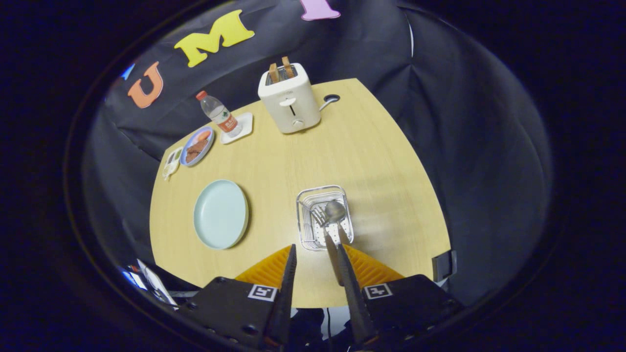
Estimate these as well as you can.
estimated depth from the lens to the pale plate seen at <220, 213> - 0.36m
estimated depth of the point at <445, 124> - 0.51m
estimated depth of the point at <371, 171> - 0.34m
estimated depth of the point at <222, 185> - 0.38m
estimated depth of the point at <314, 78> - 0.61m
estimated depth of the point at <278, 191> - 0.36m
